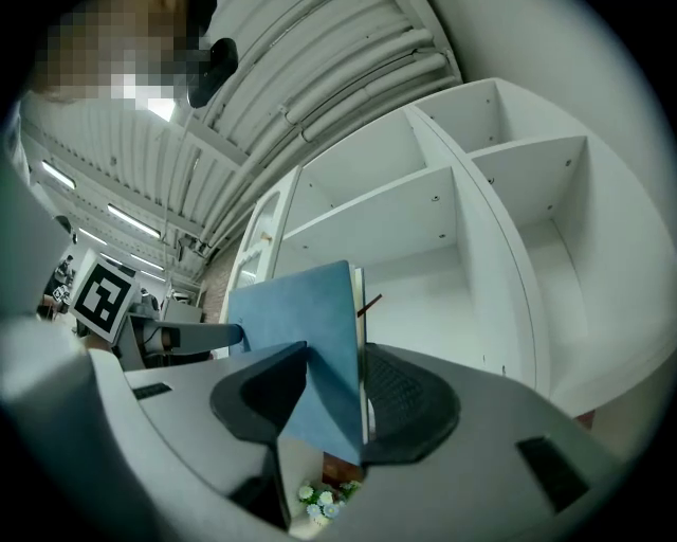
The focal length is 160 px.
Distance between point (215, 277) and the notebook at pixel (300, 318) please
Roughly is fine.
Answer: Approximately 267 centimetres.
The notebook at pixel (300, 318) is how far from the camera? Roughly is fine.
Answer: Approximately 12 centimetres.
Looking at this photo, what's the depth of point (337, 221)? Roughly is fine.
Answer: Approximately 31 centimetres.
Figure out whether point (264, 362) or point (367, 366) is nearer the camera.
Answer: Point (264, 362).
